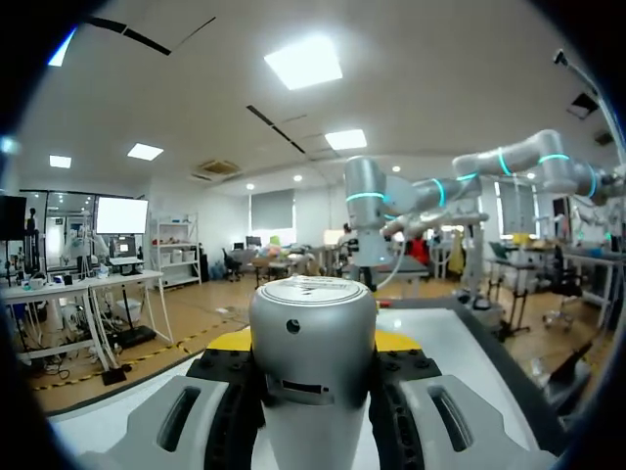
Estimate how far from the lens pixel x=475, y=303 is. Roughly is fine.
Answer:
157 centimetres
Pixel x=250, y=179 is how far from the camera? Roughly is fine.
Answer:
468 centimetres
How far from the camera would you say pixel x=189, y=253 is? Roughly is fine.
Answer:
425 centimetres
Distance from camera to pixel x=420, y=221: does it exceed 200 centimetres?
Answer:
No
